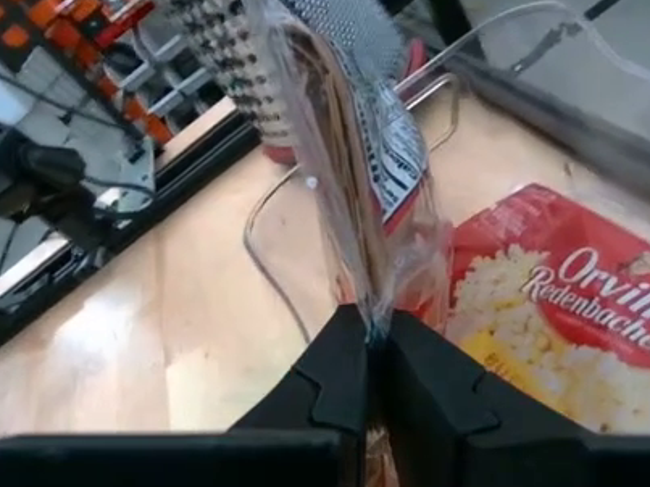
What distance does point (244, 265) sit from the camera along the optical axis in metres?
0.399

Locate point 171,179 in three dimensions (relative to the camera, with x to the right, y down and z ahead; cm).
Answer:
(-16.0, -6.7, 54.2)

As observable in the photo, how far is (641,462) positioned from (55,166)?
541 mm

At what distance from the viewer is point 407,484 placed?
8.2cm

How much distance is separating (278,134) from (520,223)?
25.0 centimetres

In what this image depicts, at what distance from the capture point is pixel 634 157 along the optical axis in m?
0.249

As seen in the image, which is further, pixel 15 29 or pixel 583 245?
pixel 15 29

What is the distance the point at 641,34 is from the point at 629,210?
163.2 centimetres

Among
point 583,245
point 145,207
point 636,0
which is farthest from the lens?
point 636,0

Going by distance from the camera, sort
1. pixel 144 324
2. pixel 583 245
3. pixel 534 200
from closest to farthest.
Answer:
1. pixel 583 245
2. pixel 534 200
3. pixel 144 324

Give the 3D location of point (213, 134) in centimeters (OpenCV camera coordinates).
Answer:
(-11.5, -11.3, 53.7)

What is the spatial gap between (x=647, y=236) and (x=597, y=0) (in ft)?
6.033

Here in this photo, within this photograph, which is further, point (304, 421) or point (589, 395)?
point (589, 395)

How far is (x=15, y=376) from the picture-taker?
49.9 centimetres

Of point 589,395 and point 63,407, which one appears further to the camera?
point 63,407

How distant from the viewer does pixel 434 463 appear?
68mm

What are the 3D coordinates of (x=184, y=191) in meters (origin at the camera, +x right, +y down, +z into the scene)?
(-0.141, -0.053, 0.522)

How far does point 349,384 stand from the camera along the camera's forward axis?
7.0 cm

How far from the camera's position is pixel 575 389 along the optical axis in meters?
0.167

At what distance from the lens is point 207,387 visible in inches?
13.31

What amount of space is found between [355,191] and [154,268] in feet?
1.343

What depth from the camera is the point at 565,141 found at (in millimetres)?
291
